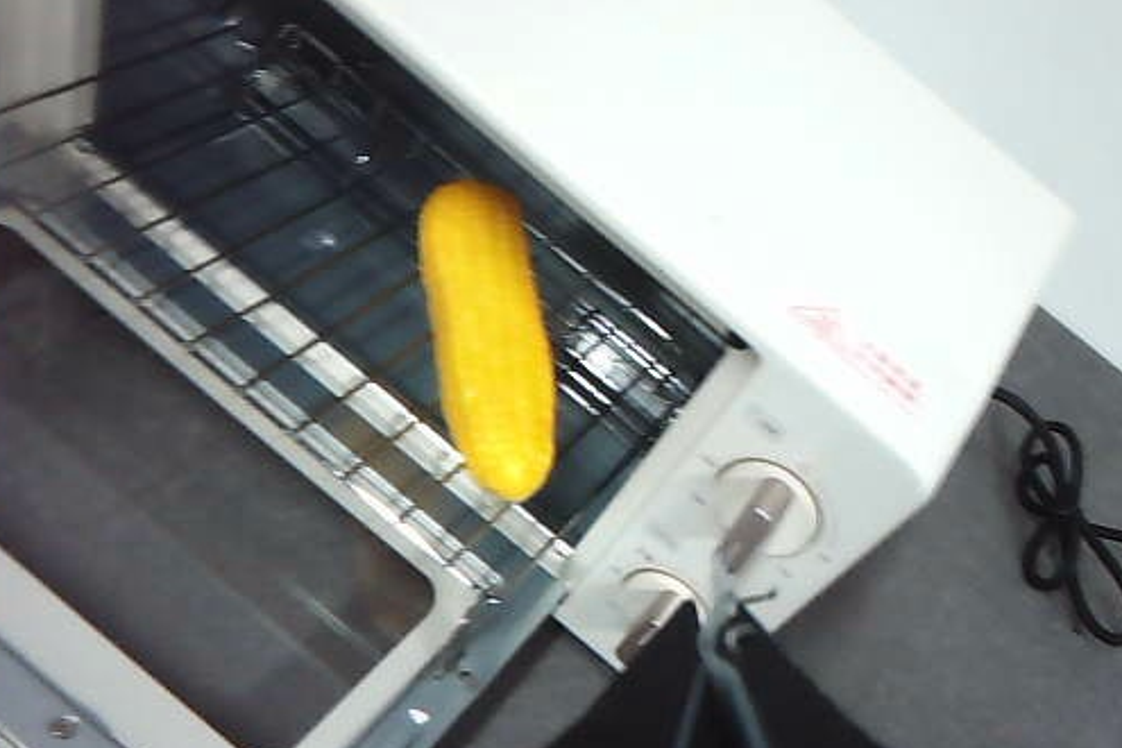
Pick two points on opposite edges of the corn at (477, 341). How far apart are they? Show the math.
True size: about 4.0 cm
Opposite edges: (433, 349), (545, 331)
Size in pixels = sqrt((545 - 433)^2 + (349 - 331)^2) = 113 px
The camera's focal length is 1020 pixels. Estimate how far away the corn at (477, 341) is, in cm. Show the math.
Distance from the camera = focal length * true size / size in pixels = 1020 * 4.0 / 113 = 36.1 cm
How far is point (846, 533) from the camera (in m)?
0.316
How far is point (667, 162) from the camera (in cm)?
31.7
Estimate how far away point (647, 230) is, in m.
0.293
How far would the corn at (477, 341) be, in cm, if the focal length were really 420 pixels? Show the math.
Distance from the camera = focal length * true size / size in pixels = 420 * 4.0 / 113 = 14.9 cm
